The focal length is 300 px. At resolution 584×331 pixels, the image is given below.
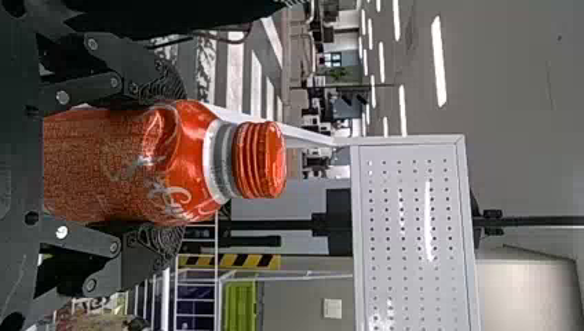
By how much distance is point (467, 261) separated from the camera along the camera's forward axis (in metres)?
0.479

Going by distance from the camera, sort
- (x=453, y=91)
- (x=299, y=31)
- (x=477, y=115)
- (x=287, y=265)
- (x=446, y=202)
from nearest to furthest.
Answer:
(x=446, y=202)
(x=287, y=265)
(x=477, y=115)
(x=453, y=91)
(x=299, y=31)

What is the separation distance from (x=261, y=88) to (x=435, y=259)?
4.622m

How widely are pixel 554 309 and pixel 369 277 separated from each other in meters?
2.156

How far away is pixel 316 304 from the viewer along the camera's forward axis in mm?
2065

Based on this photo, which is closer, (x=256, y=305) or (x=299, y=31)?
(x=256, y=305)

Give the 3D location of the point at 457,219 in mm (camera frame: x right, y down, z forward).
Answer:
(272, 91, 487)

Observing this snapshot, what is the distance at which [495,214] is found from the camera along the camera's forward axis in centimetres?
128.8

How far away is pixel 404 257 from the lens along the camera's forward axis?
49.1 cm

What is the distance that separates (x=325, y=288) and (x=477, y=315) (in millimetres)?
1715

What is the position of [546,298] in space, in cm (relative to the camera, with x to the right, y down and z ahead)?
(160.0, 84.6, 186.3)

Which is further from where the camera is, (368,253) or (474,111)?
(474,111)

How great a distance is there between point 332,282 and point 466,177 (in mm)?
1759

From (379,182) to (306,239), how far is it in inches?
66.32

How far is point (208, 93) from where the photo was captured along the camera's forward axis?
288.9cm

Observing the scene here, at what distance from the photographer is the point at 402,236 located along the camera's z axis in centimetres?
49.4

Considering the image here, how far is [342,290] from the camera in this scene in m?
2.044

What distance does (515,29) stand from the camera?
8.723 feet

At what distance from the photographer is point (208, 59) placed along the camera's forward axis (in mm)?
2909

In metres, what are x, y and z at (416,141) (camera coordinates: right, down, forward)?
(0.213, -0.039, 0.509)

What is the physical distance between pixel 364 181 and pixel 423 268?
0.170 m

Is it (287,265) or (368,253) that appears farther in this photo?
(287,265)

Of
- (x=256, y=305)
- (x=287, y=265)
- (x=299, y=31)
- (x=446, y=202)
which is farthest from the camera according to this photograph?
(x=299, y=31)
